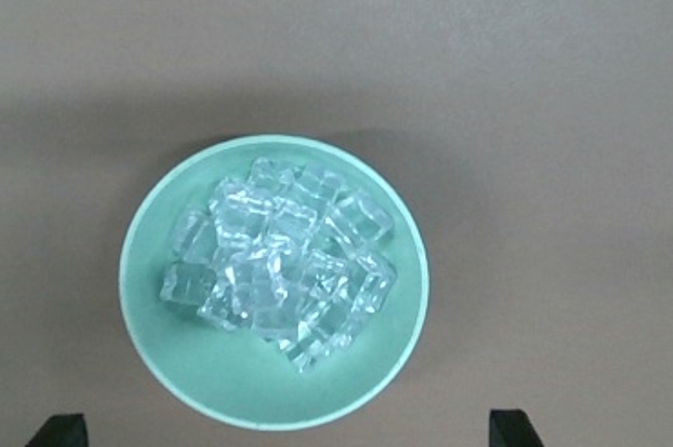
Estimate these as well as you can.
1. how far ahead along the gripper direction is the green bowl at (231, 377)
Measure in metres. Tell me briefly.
0.166m from the fingertips.
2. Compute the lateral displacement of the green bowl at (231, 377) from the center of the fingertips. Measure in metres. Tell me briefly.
0.037m left, more or less.
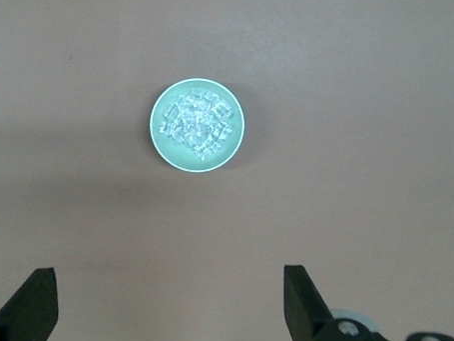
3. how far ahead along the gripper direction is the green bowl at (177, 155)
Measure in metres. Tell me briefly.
0.415m from the fingertips.
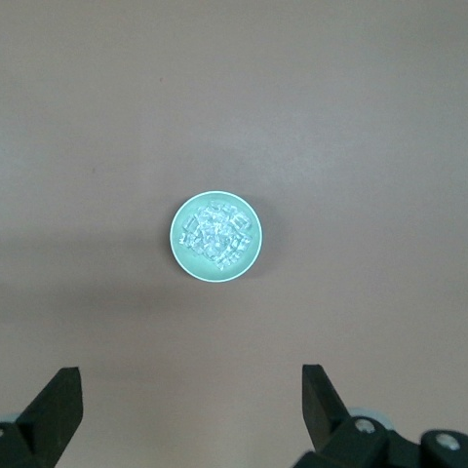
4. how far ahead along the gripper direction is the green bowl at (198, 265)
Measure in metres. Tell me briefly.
0.416m from the fingertips.
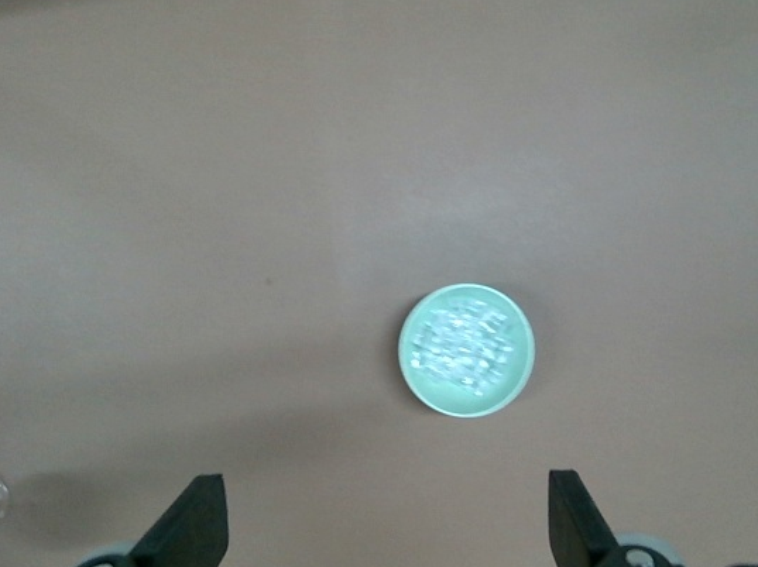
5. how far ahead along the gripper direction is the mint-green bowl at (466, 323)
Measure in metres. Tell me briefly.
0.411m from the fingertips.
